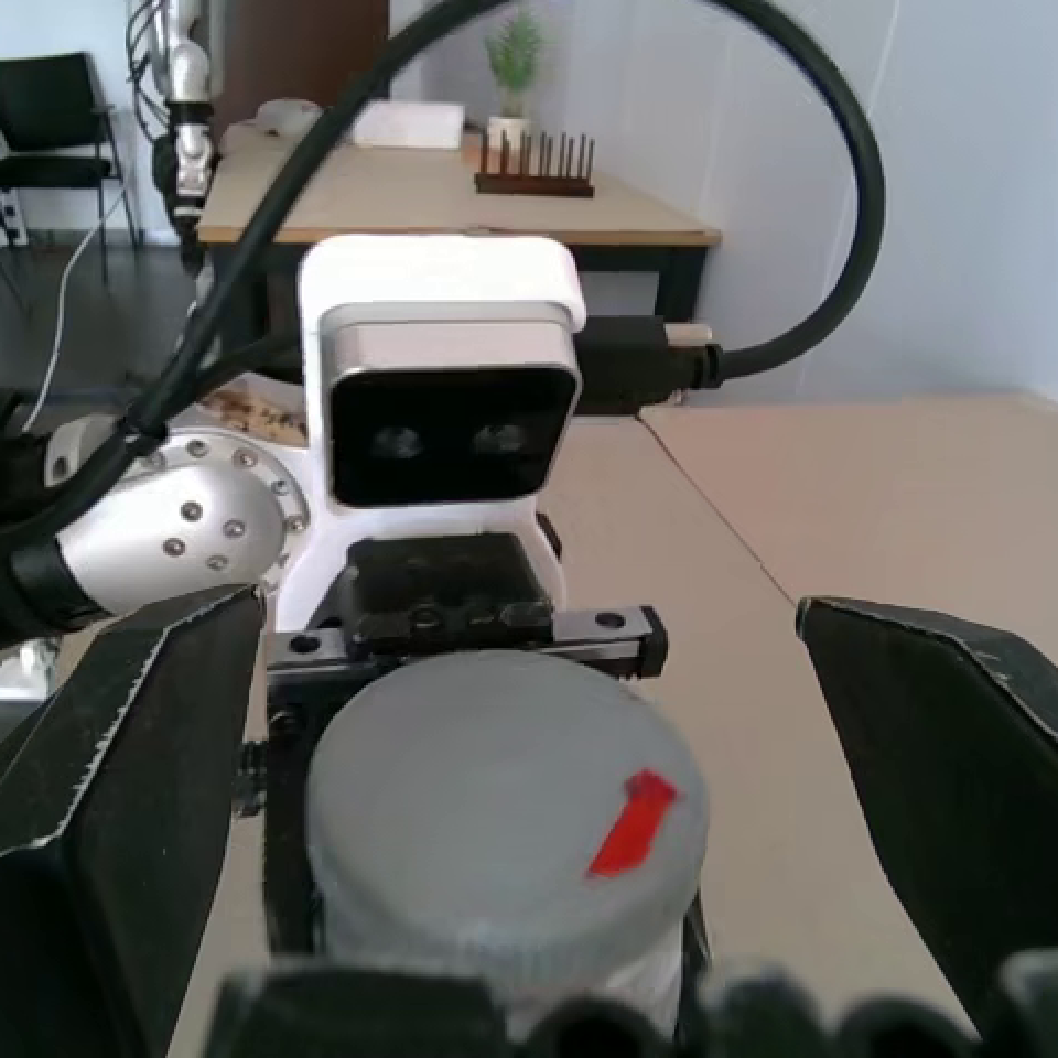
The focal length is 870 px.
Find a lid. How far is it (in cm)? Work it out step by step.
Location: (505, 801)
Endpoints: (308, 790), (702, 862)
Size in the image = sqrt((702 - 308)**2 + (862 - 790)**2) = 401 px
True size ~ 4.1 cm
Depth = focal length * true size / size in the image = 870 * 4.1 / 401 = 8.9 cm
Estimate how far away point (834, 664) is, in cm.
9.8
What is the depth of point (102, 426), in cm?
23.6
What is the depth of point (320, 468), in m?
0.144
